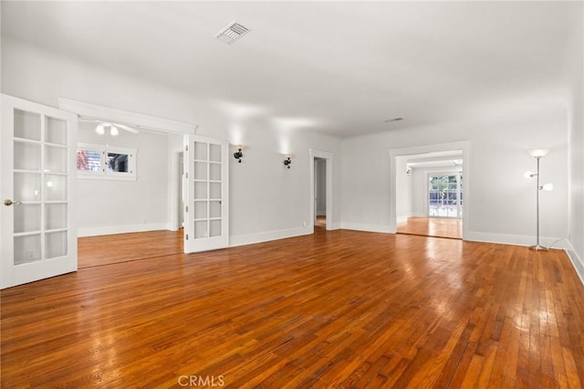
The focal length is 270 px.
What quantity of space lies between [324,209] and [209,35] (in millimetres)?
10599

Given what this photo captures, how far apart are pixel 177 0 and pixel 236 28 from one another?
1.95 feet

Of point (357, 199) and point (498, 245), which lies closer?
point (498, 245)

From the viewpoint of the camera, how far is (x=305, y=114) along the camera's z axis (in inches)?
232

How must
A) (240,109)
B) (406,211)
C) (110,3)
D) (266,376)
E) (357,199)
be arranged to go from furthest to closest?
(406,211) → (357,199) → (240,109) → (110,3) → (266,376)

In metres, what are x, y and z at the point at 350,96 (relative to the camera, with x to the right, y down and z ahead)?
(1.05, -1.75, 4.86)

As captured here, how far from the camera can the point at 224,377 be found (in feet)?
5.23

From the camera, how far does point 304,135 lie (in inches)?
293

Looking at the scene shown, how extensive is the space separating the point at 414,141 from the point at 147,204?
25.4ft

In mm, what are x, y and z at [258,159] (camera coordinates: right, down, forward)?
(-771, -814, 6316)

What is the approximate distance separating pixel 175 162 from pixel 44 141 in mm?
4731

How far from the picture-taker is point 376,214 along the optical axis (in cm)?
798

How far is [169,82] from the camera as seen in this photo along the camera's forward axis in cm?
429

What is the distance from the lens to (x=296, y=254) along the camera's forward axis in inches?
196

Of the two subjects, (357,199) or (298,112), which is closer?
(298,112)

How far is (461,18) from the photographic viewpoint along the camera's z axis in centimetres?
272

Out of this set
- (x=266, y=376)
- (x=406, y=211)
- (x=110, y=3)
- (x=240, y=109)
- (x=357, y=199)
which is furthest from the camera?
(x=406, y=211)

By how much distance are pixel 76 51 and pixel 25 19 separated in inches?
23.0

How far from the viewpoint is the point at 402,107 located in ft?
17.9

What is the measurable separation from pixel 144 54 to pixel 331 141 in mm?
5756

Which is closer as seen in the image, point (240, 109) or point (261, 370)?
point (261, 370)

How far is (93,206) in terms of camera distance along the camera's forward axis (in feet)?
23.0

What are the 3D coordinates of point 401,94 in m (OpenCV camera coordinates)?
(1.92, -1.75, 4.77)
